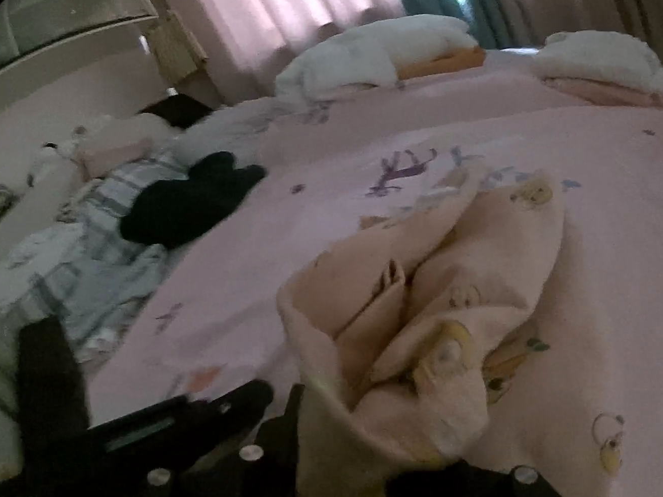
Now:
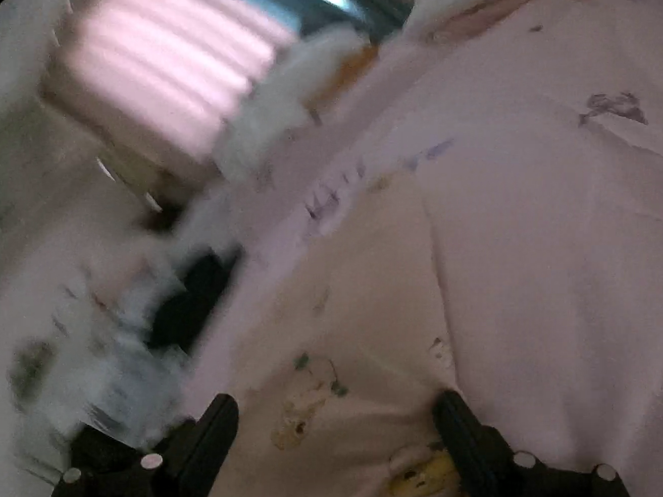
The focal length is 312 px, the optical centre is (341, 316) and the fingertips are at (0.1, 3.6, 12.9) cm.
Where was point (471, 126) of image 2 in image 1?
[596, 184]
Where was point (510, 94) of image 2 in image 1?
[630, 178]
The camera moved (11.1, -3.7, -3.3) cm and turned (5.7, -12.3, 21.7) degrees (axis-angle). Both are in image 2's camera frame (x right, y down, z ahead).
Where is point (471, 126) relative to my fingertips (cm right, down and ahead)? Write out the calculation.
Same point in image 1: (596, 184)
Lens distortion: too large to triangulate
Estimated depth: about 18.8 cm
Right of the camera: about 9.8 cm
Down from the camera: about -14.4 cm
Offset = (right, down, depth) - fingertips = (9.8, -14.4, 18.8) - (0.1, 3.6, 12.9) = (9.7, -18.0, 5.9) cm
Between the fingers? no
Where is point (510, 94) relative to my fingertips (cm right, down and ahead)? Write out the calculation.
Same point in image 1: (630, 178)
Lens distortion: too large to triangulate
Estimated depth: about 16.5 cm
Right of the camera: about 12.9 cm
Down from the camera: about -17.0 cm
Offset = (right, down, depth) - fingertips = (12.9, -17.0, 16.5) - (0.1, 3.6, 12.9) = (12.8, -20.6, 3.6) cm
Between the fingers? no
